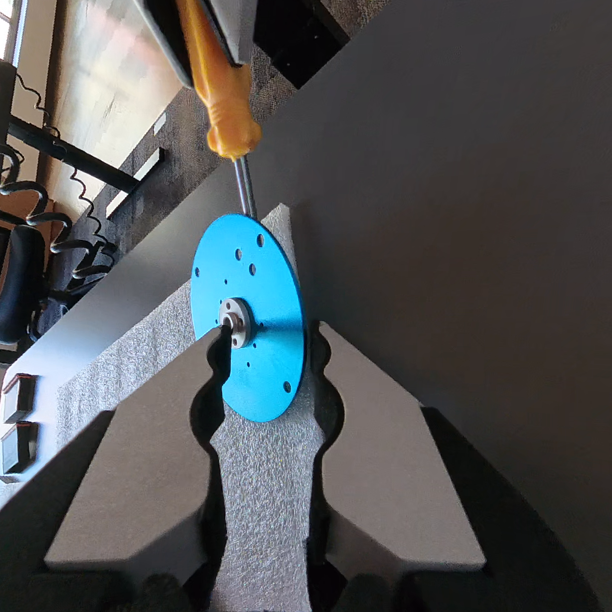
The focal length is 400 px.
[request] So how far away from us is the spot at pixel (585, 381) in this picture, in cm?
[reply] 9.9 centimetres
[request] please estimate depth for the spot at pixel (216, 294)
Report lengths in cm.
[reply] 16.8 centimetres
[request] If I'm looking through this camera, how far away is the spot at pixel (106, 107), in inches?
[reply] 111.5 inches
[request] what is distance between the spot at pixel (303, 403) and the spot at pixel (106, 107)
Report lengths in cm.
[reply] 329.1 centimetres
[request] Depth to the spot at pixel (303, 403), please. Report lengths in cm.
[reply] 14.8 centimetres
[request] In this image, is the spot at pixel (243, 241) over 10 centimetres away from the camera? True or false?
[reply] True
